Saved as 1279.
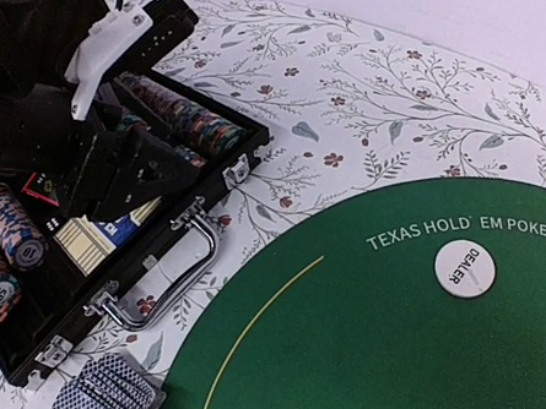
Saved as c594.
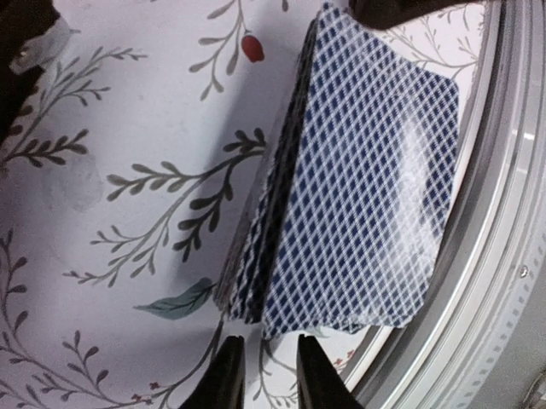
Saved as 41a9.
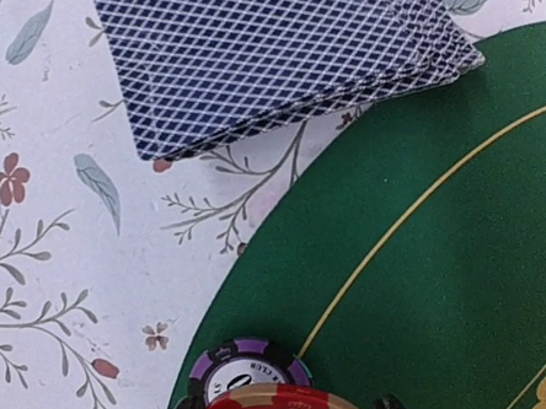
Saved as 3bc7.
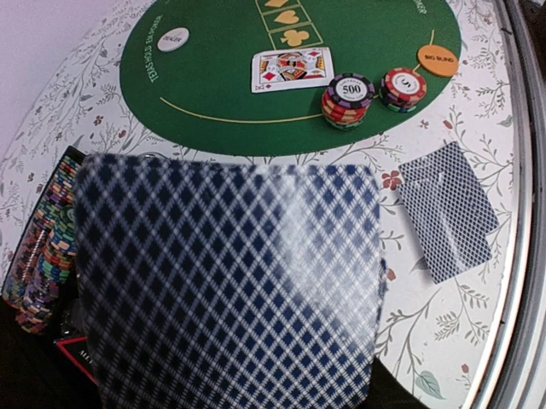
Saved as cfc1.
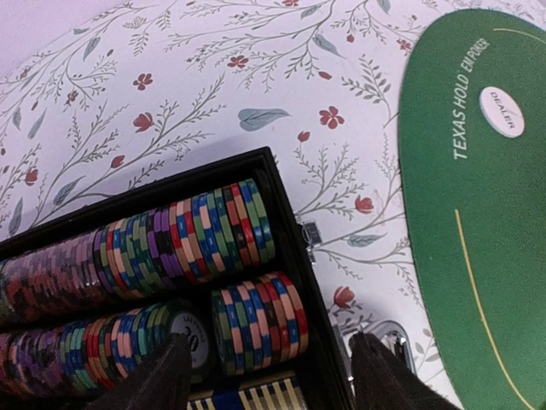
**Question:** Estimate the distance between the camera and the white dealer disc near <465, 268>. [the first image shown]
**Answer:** About 28.6 cm.

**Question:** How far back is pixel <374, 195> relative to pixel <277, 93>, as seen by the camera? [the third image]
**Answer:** About 3.4 cm.

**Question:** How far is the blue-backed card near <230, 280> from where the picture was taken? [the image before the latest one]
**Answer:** About 5.2 cm.

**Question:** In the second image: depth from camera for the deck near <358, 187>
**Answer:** About 7.1 cm.

